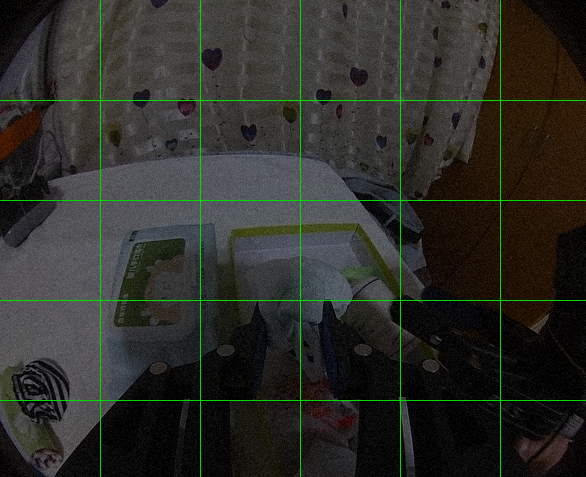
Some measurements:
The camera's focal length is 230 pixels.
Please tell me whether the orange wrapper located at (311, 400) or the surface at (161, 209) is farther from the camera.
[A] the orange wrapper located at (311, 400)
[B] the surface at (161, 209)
B
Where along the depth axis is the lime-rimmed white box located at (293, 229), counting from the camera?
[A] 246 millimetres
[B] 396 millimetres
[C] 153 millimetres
A
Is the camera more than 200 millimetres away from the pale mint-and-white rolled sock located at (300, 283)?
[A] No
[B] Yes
A
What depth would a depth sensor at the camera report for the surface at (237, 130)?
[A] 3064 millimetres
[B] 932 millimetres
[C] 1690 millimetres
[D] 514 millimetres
D
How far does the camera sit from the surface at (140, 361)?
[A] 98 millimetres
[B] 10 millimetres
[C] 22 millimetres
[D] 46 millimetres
A
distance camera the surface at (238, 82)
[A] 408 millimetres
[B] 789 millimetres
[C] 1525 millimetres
A
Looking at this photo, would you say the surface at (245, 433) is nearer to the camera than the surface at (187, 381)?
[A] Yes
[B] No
B
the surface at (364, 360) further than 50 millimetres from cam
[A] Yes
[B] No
A
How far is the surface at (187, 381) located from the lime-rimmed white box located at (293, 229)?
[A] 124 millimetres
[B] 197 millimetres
B
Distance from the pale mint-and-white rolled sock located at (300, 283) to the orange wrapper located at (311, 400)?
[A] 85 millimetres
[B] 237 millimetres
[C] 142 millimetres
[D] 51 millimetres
A
